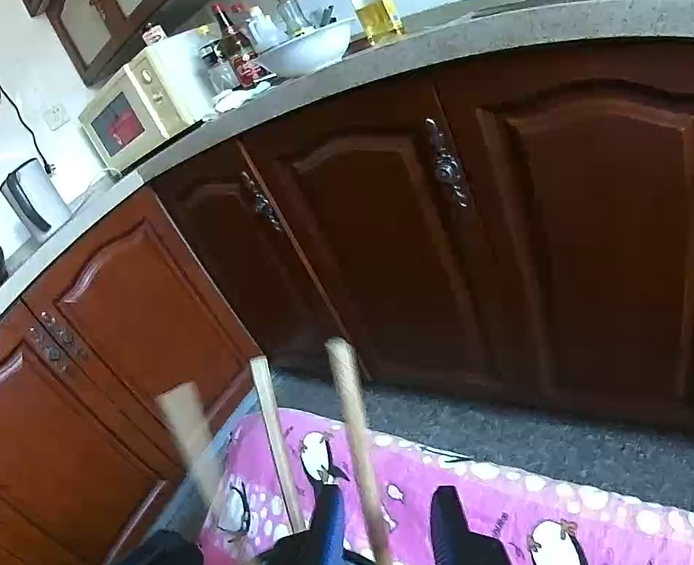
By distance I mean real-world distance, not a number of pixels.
distance from the spot at pixel (x=183, y=139) to the spot at pixel (x=193, y=301) is roughly 0.461 m
The scene depth at the spot at pixel (x=183, y=139) is 0.875 m.
Of the spot at pixel (x=193, y=301) and the spot at pixel (x=176, y=162), the shallower in depth is the spot at pixel (x=176, y=162).
Measured point to point, the spot at pixel (x=410, y=291) and the spot at pixel (x=510, y=144) are 0.366 m apart.
